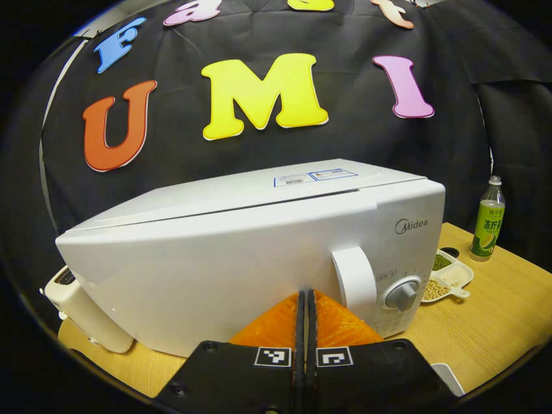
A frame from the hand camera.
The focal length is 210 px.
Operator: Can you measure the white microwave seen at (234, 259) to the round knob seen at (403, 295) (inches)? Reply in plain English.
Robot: Somewhere around 5.8 inches.
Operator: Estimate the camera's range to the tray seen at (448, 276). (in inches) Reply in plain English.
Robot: About 10.3 inches from the camera.
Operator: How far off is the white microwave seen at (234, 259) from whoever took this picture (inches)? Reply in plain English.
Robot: The camera is 5.1 inches from the white microwave seen at (234, 259).
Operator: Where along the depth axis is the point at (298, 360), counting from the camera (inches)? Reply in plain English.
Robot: Roughly 2.4 inches from the viewpoint.
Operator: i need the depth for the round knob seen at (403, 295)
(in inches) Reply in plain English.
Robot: The camera is 5.6 inches from the round knob seen at (403, 295).
